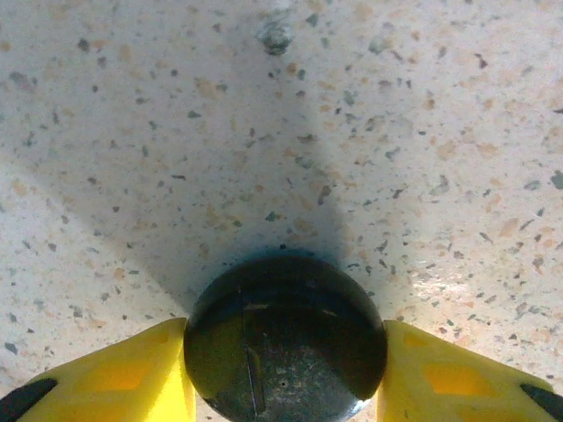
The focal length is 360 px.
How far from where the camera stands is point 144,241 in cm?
9.1

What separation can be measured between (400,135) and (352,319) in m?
0.042

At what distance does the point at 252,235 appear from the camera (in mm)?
90

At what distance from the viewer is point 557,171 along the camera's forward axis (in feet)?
0.267

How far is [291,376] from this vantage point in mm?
78

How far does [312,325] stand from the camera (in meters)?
0.074

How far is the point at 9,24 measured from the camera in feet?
0.240

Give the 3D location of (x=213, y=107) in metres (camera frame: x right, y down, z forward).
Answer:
(-0.015, -0.023, 0.078)

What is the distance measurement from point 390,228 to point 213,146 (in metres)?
0.047

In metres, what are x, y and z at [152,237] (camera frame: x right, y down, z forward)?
(-0.033, 0.007, 0.091)

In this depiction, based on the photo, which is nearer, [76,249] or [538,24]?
[538,24]

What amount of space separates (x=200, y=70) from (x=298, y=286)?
5.1 cm

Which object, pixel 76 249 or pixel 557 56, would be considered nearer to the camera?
pixel 557 56

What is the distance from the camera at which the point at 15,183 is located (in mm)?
87

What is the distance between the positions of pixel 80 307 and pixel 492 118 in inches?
4.56

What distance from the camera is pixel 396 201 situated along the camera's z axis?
0.280ft

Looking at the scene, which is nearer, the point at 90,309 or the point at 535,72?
the point at 535,72

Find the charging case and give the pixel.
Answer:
[286, 340]
